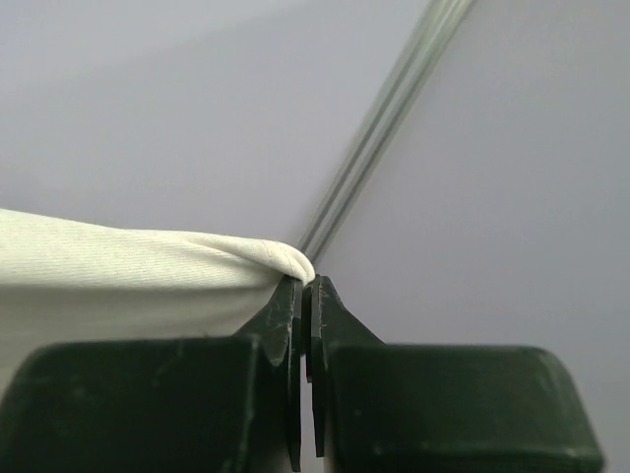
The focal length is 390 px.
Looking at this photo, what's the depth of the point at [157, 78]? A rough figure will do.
35 centimeters
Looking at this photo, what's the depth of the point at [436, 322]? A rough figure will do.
43 centimeters
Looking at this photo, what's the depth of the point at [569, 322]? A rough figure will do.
34 centimeters
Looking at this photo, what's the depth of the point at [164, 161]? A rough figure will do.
40 centimeters
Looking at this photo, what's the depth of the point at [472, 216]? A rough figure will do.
41 centimeters
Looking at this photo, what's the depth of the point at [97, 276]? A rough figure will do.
14 centimeters
